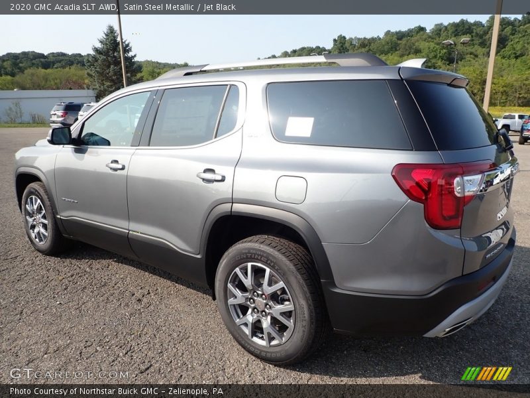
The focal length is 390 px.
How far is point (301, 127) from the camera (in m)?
2.36
